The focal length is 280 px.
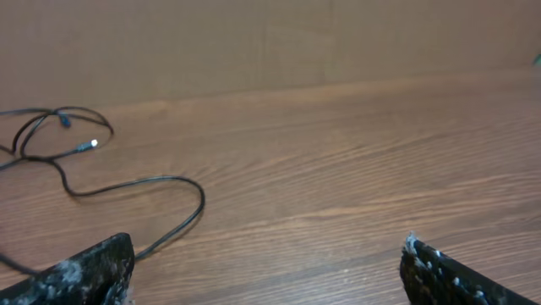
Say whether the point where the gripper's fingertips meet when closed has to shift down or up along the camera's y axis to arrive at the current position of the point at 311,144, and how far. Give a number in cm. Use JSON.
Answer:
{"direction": "up", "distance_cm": 4.8}

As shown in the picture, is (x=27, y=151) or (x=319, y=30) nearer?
(x=27, y=151)

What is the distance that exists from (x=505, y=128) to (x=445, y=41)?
0.294 m

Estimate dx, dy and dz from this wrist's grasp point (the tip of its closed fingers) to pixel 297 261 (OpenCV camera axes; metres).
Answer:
(0.030, 0.084, 0.203)

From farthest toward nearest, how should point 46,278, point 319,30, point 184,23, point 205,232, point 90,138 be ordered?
point 319,30, point 184,23, point 90,138, point 205,232, point 46,278

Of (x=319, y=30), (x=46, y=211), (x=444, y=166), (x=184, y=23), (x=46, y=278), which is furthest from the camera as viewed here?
(x=319, y=30)

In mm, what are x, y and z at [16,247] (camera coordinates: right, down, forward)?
(-288, 107, 307)

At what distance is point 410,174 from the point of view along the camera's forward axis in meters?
0.412

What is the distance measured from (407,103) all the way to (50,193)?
25.94 inches

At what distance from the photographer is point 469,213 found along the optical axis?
0.352 meters

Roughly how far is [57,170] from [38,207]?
0.076 meters

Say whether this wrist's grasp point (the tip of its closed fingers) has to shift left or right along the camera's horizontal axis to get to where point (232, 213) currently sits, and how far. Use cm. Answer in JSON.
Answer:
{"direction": "left", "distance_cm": 4.8}

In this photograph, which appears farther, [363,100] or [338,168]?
[363,100]

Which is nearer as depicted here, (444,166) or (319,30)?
(444,166)

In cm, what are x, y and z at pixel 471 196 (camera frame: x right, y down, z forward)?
(27.6, 6.1, 37.5)

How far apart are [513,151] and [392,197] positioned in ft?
0.873

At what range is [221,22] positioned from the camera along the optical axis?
54.1cm

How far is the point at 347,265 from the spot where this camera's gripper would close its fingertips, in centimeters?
23.2

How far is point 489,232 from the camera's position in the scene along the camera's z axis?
0.330 meters

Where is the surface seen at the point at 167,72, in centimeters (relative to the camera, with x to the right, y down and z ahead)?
(-21.6, -16.7, 57.0)

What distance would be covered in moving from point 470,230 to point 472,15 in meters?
0.604

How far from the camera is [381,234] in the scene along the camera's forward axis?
326 mm

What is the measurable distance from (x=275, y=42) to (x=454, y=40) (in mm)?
474

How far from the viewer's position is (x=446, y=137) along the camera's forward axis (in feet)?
1.608

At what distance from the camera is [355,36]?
62.7 centimetres

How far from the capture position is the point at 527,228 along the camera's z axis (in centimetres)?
33.5

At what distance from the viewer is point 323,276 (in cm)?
28.4
